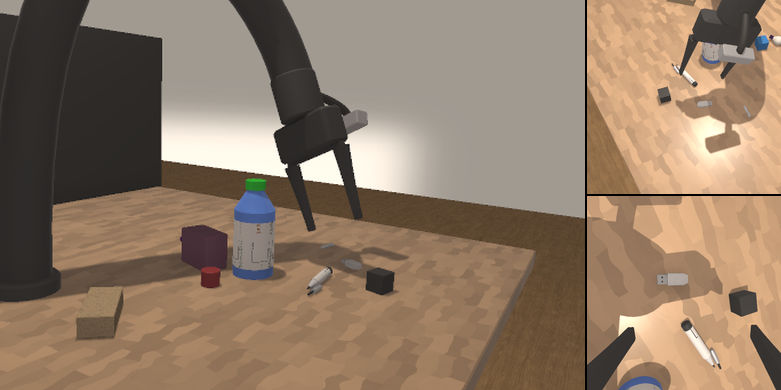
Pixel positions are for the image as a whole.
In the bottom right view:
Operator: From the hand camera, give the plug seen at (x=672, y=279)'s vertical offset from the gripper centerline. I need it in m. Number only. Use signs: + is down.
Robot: -0.037
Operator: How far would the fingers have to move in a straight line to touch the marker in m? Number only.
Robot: 0.079
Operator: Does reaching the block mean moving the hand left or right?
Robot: right
